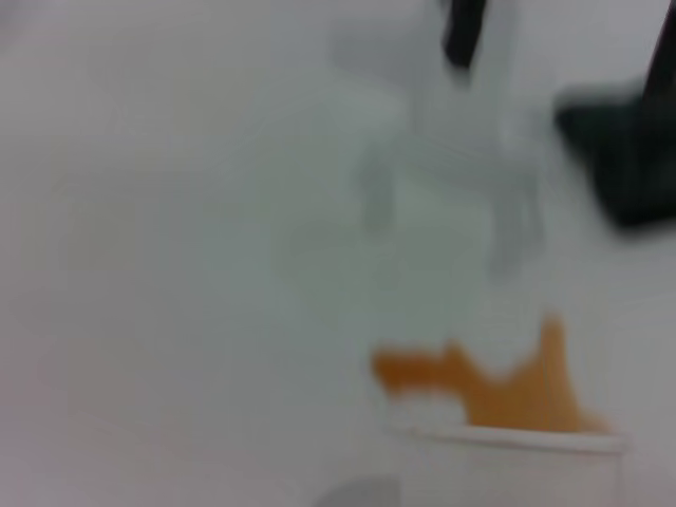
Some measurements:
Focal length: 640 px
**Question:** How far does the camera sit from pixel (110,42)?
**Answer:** Depth: 43.0 cm.

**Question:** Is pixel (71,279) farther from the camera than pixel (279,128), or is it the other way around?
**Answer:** That would be pixel (279,128).

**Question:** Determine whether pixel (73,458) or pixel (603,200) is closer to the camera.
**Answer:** Pixel (73,458) is nearer the lens.

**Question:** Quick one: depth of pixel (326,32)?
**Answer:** The depth is 43.1 cm.

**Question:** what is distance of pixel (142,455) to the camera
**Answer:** The depth is 26.7 cm.

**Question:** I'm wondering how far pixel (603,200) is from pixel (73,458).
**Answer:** Looks like 27.7 cm.

